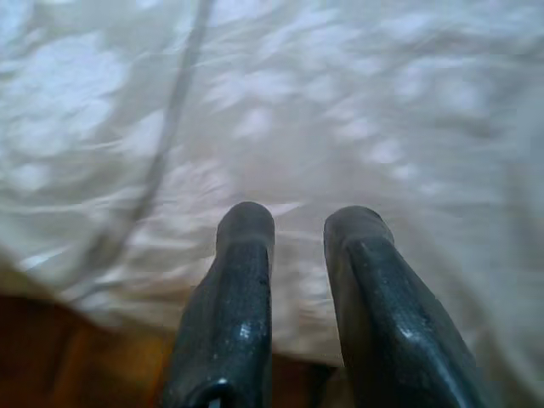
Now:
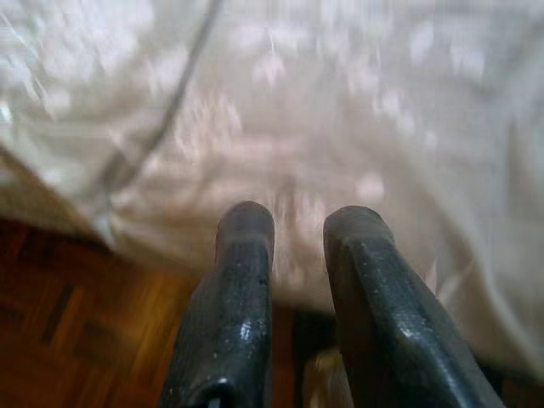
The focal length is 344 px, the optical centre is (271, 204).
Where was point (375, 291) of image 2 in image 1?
on the gripper
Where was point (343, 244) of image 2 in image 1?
on the gripper
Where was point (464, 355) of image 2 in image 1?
on the gripper
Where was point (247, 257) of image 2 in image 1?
on the gripper
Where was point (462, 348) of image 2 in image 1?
on the gripper
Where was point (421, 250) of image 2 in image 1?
hidden
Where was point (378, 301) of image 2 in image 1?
on the gripper
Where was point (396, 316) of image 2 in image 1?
on the gripper
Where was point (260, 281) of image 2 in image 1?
on the gripper
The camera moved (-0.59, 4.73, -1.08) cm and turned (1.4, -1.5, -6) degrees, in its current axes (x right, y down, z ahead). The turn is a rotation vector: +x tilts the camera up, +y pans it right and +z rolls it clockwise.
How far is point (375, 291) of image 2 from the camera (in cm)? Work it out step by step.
In image 1: it moves with the camera, so can't triangulate
Estimated depth ≈ 6.2 cm
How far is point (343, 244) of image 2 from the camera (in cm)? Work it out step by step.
In image 1: it moves with the camera, so can't triangulate
Estimated depth ≈ 7.8 cm
